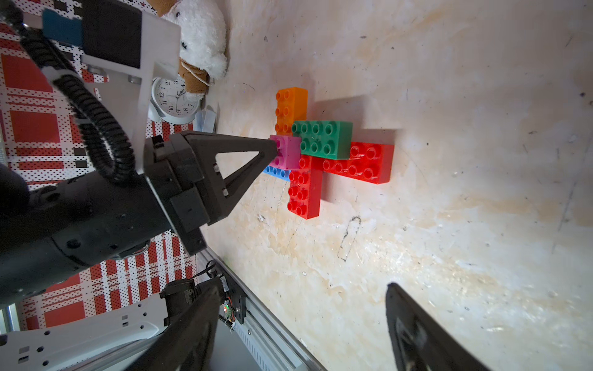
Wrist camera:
Holding the gripper in place, would the green brick located at 326,137 need a rightward shift to come in line with it?

no

From the camera's view, is the pink square brick located at 287,159 positioned to the right of the gripper?

no

Considering the location of the pink square brick located at 287,159, what displacement along the camera's left/right, up/down and forward/back would the orange brick located at 291,111 need to reach it? Use centimetres. A rough figure will do.

left: 0 centimeters / down: 5 centimeters / back: 1 centimeter

In which vertical direction within the image would the gripper move toward the green brick located at 326,137?

up

